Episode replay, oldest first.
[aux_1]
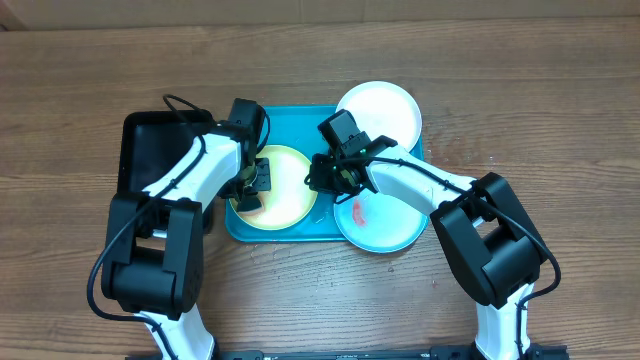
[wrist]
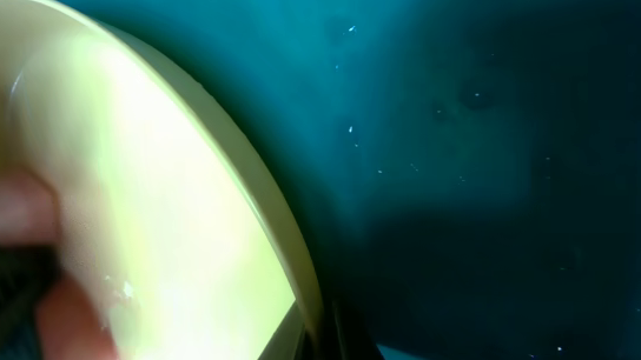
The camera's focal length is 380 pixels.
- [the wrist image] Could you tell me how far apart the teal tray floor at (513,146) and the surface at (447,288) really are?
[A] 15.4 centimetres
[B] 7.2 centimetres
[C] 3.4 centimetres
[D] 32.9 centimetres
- C
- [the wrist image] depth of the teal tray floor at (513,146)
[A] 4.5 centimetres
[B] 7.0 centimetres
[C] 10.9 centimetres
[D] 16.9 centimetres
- B
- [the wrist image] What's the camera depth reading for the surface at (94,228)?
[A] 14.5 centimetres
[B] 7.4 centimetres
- A
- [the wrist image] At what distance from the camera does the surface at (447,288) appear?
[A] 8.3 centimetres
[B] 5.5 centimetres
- A
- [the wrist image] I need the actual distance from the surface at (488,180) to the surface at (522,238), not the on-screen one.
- 1.3 centimetres
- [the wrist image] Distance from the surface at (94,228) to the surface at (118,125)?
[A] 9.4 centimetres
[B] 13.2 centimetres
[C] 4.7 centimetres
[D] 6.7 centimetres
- C
